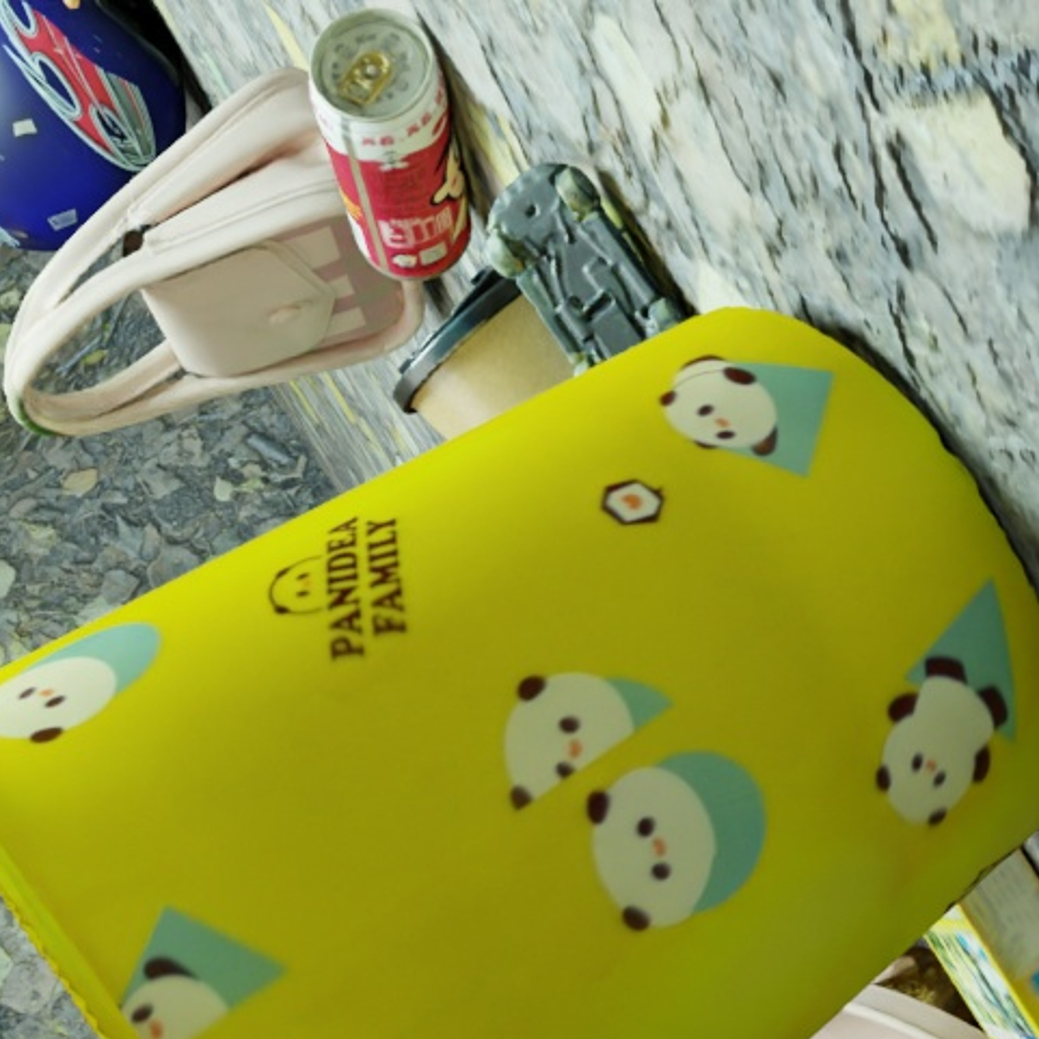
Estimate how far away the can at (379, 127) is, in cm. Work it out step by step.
Edges: (360, 10), (422, 281)
True size: about 11.7 cm
Size in the image = sqrt((422 - 360)^2 + (281 - 10)^2) = 278 px
Focal length: about 1980 px
Depth = focal length * true size / size in the image = 1980 * 11.7 / 278 = 83.3 cm
